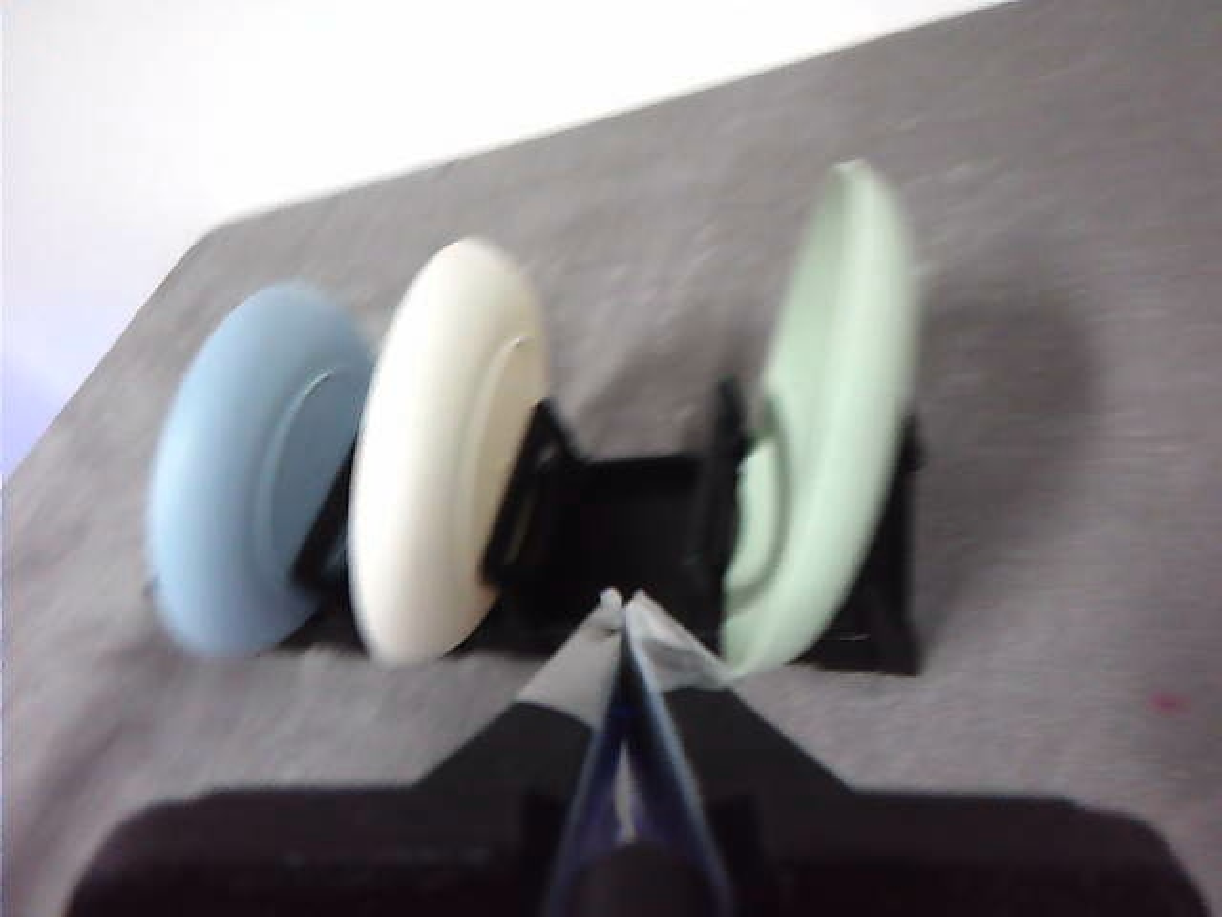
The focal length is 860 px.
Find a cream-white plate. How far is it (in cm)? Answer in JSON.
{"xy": [442, 442], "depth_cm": 32.3}
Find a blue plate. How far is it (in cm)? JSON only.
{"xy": [247, 459], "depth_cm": 39.8}
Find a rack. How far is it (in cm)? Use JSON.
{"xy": [638, 514], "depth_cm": 46.7}
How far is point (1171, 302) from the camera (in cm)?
41.1
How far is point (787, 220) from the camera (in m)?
0.576
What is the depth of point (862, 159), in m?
0.582
